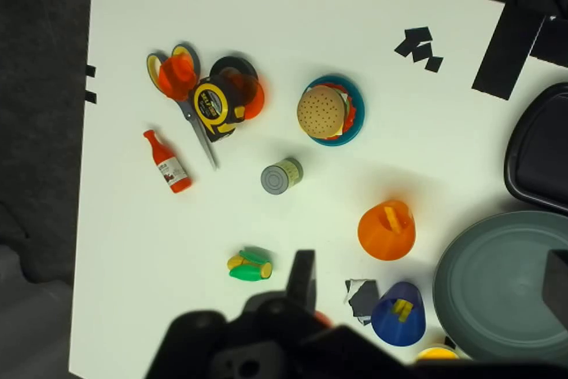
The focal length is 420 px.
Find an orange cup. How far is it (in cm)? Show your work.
Pixel: (385, 231)
Opposite edges: (360, 244), (413, 220)
Size in the image = sqrt((413 - 360)^2 + (244 - 220)^2) = 58 px
True size ≈ 8.4 cm
Distance from the camera = focal length * true size / size in the image = 420 * 8.4 / 58 = 60.8 cm
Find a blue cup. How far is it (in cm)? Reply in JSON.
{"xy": [399, 327], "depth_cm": 63.2}
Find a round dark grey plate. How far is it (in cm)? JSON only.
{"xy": [495, 278], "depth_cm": 62.3}
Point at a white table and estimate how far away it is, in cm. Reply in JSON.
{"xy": [194, 231], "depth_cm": 74.4}
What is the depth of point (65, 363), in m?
1.558
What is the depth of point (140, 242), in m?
0.784
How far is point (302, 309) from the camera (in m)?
0.116
